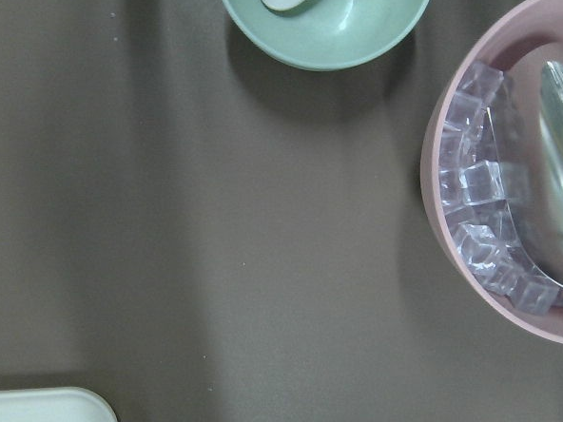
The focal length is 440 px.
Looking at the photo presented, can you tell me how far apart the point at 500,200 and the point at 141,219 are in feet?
0.791

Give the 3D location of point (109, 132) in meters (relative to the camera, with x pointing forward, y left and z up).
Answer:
(0.316, 0.123, 0.056)

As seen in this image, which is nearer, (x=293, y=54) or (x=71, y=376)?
(x=293, y=54)

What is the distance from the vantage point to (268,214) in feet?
1.058

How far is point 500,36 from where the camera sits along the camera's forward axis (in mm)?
254

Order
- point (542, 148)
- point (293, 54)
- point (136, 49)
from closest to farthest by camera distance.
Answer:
point (542, 148) < point (293, 54) < point (136, 49)

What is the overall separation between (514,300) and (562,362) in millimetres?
124

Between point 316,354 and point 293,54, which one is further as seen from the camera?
point 316,354

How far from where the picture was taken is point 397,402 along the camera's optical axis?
1.088 ft

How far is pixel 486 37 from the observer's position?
0.741 ft

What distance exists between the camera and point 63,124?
1.031 ft

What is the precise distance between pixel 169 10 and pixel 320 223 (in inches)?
7.35

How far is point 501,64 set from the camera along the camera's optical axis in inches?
10.87

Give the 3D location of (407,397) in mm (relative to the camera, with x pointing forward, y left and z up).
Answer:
(332, -96, -142)

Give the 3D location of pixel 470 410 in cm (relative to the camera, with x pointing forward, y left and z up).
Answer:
(33.4, -14.5, -15.3)

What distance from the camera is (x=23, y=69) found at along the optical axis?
312mm

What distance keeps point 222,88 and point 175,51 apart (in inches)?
1.65

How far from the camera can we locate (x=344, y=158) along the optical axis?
12.73 inches

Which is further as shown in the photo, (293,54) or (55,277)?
(55,277)

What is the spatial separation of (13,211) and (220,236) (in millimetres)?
148

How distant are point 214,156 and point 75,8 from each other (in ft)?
0.466

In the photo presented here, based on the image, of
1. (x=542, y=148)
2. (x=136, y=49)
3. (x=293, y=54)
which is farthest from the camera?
(x=136, y=49)

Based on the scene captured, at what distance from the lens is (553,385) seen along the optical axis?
0.336m
